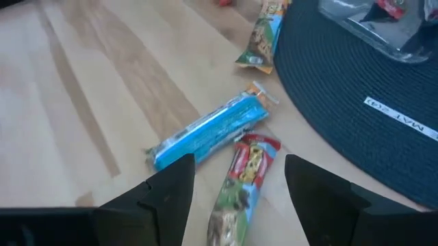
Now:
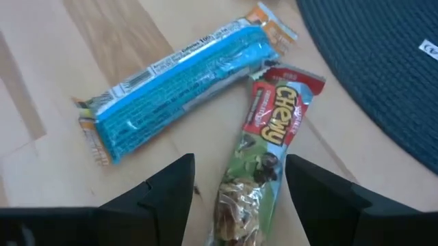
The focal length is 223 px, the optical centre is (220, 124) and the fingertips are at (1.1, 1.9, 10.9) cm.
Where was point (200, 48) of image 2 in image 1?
[218, 113]
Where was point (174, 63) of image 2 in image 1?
[202, 123]
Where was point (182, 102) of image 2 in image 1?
[208, 146]
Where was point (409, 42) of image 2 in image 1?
[357, 99]
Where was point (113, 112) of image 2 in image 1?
[165, 156]
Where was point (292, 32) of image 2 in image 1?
[275, 99]
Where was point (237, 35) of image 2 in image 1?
[241, 103]
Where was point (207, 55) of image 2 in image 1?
[222, 116]
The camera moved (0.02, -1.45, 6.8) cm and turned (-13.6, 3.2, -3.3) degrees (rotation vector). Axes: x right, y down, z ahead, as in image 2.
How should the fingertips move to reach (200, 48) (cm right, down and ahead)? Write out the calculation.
Match in image 1: (218, 113)
Lens distortion: small
With the camera's turn undone = (218, 113) rotated by (13.6, -3.2, 3.3) degrees = (207, 58)
Disparity in y = 58 - 48 = 10 px
Pixels from centre = 58 - 124 = -66 px
Depth = (focal length * move down - pixels from centre * move ahead) / disparity = (223 * (-1.45) - (-66) * 6.8) / 10 = (-323.35 - (-448.8)) / 10 = 125.45 / 10 = 12.5 cm
Right of the camera = (x - centre x) * depth / focal length = (200 - 220) * 12.5 / 223 = -1.1 cm
Down from the camera = (y - centre y) * depth / focal length = (48 - 124) * 12.5 / 223 = -4.3 cm
Offset = (right, down, depth) - fingertips = (-1.1, -4.3, 12.5) - (1.1, 1.9, 10.9) = (-2.2, -6.2, 1.6) cm
Would closing now pinch that exact spot? no
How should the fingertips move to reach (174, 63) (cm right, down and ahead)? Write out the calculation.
Match in image 1: (202, 123)
Lens distortion: small
With the camera's turn undone = (202, 123) rotated by (13.6, -3.2, 3.3) degrees = (190, 67)
Disparity in x = 190 - 174 = 16 px
Pixels from centre = 190 - 220 = -30 px
Depth = (focal length * move right - pixels from centre * move ahead) / disparity = (223 * 0.02 - (-30) * 6.8) / 16 = (4.46 - (-204)) / 16 = 208.46 / 16 = 13.0 cm
Right of the camera = (x - centre x) * depth / focal length = (174 - 220) * 13.0 / 223 = -2.7 cm
Down from the camera = (y - centre y) * depth / focal length = (63 - 124) * 13.0 / 223 = -3.6 cm
Offset = (right, down, depth) - fingertips = (-2.7, -3.6, 13.0) - (1.1, 1.9, 10.9) = (-3.8, -5.5, 2.1) cm
Would closing now pinch that exact spot? no
